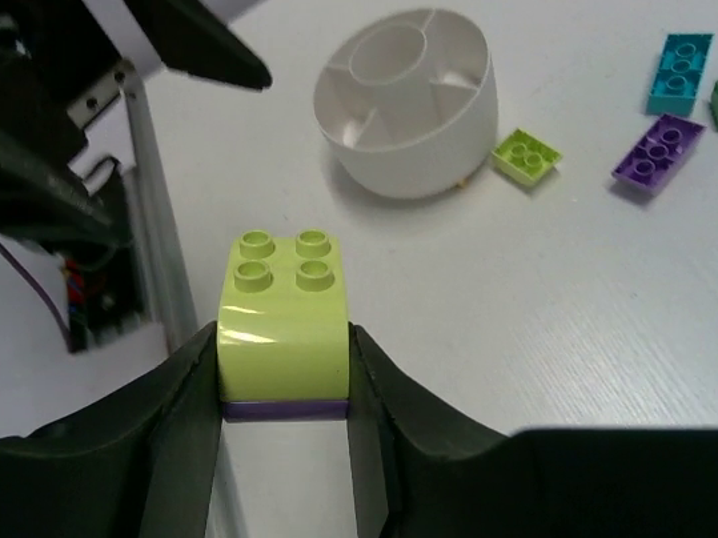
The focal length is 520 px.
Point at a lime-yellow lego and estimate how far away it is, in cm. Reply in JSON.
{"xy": [284, 312], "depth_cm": 13.3}
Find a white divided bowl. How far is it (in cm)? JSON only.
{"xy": [406, 104], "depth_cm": 40.3}
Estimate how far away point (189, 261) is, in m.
0.563
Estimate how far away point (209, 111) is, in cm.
65.7
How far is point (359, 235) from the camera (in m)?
0.488
